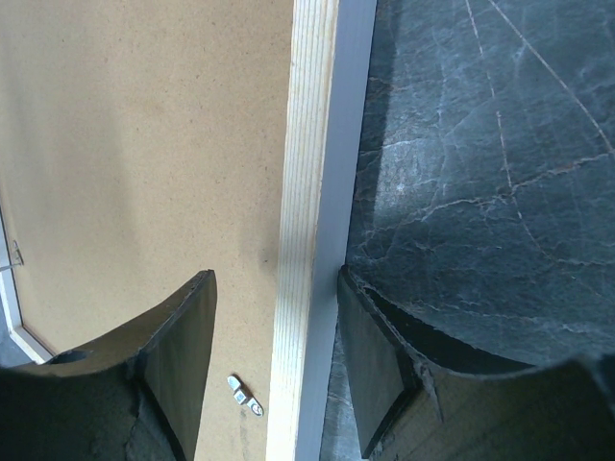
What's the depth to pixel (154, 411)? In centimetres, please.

7.4

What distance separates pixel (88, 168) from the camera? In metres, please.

0.230

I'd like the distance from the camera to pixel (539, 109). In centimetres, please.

10.7

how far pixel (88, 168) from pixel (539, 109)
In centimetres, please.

22.1

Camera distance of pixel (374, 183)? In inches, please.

5.4

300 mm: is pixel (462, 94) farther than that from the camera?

no

